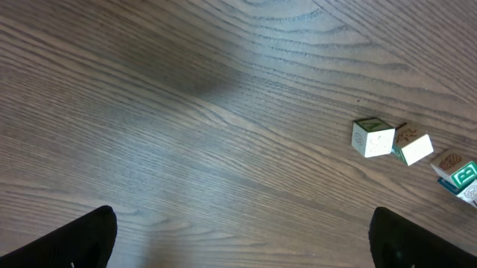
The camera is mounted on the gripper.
In the photo, does the small wooden block near column 452, row 166 appear to the left of the hand? Return JSON.

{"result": false}

How far forward must the end effector still travel before its fingertips draw even with the small wooden block near column 452, row 166? Give it in centimeters. Return JSON.

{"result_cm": 17.2}

